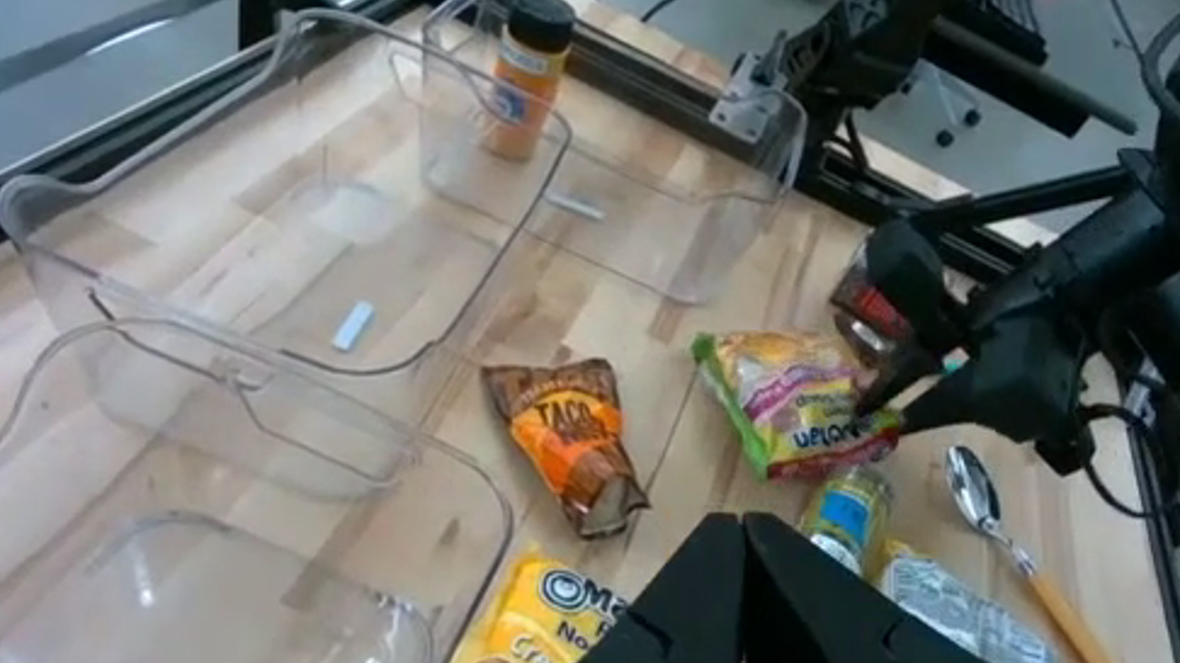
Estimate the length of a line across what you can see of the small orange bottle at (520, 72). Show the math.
Physical size ≈ 4.4 cm
Edge pixels: (496, 66), (557, 82)
Size in pixels = √((557 - 496)² + (82 - 66)²) = 63 px
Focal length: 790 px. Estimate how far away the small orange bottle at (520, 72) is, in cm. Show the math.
Distance = focal length × physical size / size in pixels = 790 × 4.4 / 63 = 55.2 cm
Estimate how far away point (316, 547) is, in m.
0.360
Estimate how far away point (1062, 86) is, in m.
1.046
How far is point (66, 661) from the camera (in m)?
0.298
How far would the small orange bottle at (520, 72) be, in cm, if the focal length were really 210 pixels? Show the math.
Distance = focal length × physical size / size in pixels = 210 × 4.4 / 63 = 14.7 cm
